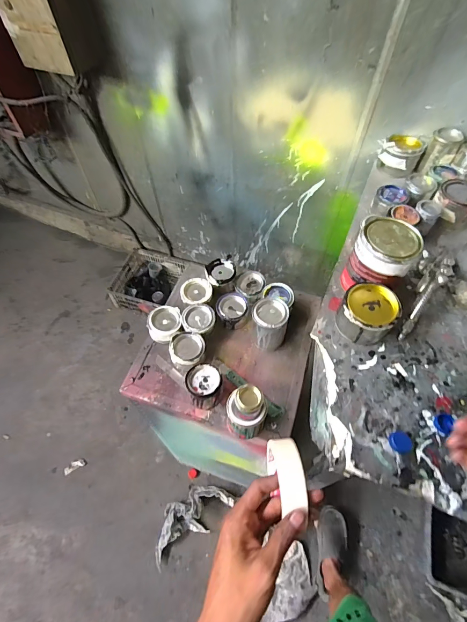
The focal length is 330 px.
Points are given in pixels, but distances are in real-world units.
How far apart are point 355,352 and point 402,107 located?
27.10 inches

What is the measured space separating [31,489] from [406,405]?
147.1 centimetres

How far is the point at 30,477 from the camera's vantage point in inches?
53.41

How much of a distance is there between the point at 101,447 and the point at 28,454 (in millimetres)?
304

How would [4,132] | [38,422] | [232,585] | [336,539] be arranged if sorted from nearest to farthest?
[232,585] → [336,539] → [4,132] → [38,422]

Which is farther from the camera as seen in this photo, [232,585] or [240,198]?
[240,198]

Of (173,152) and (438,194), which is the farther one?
(173,152)

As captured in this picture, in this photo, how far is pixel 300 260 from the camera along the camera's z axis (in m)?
1.46

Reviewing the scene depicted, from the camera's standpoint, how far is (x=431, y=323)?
2.129 feet

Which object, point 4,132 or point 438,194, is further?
point 4,132

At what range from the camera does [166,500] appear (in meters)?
1.29

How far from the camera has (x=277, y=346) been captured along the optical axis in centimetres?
71.5

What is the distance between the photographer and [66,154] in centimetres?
151.3

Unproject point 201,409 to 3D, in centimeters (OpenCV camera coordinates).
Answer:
(-6.4, 19.5, 64.8)

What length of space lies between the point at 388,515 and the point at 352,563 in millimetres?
227

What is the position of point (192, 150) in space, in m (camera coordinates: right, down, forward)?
(-0.152, -0.594, 1.218)

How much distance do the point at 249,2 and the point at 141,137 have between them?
0.60 m

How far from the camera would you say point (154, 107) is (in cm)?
113.0

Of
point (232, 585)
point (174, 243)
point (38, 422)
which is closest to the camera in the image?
point (232, 585)

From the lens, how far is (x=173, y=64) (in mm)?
986

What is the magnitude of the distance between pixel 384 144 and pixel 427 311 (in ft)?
1.64

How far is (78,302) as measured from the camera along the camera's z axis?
73.51 inches

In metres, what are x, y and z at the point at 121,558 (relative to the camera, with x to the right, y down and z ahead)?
(-0.413, 0.910, 1.206)
